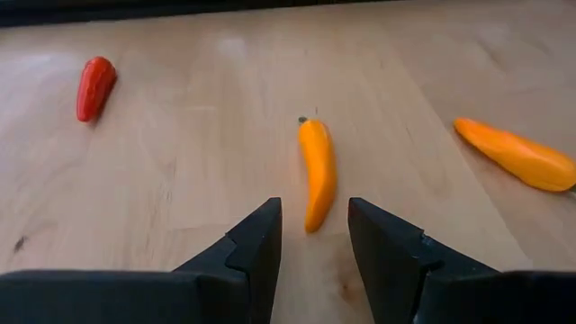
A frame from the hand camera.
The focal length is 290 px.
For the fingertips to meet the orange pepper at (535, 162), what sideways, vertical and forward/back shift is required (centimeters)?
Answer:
9.7 centimeters right, 1.3 centimeters up and 2.3 centimeters forward
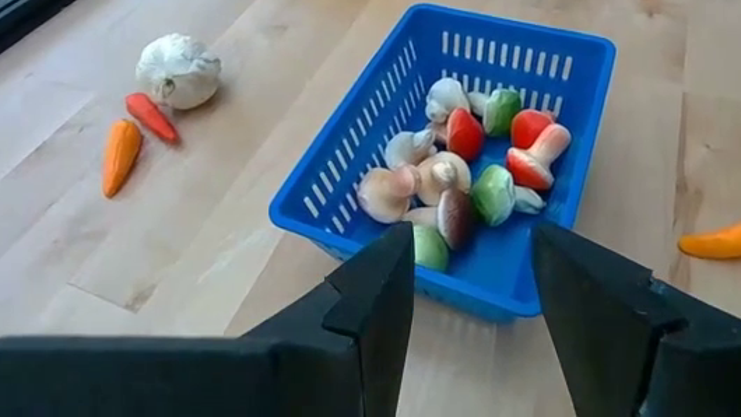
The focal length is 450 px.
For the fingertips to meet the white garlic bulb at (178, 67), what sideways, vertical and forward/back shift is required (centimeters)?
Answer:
16.3 centimeters left, 2.0 centimeters up and 18.1 centimeters forward
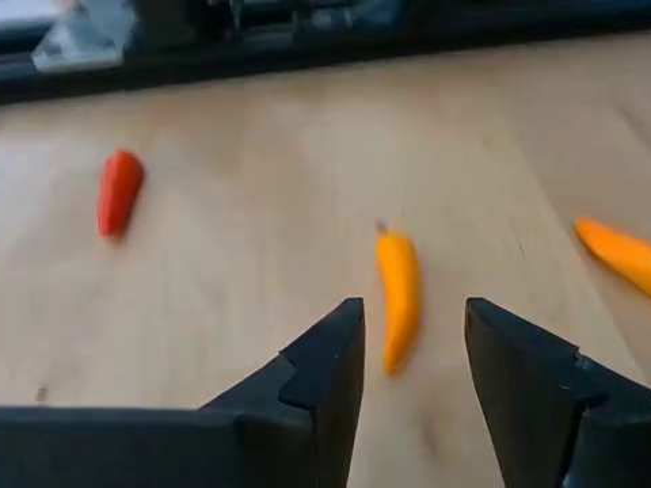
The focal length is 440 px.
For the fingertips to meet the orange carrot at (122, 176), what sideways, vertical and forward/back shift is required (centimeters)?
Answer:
13.2 centimeters left, 1.6 centimeters up and 11.0 centimeters forward
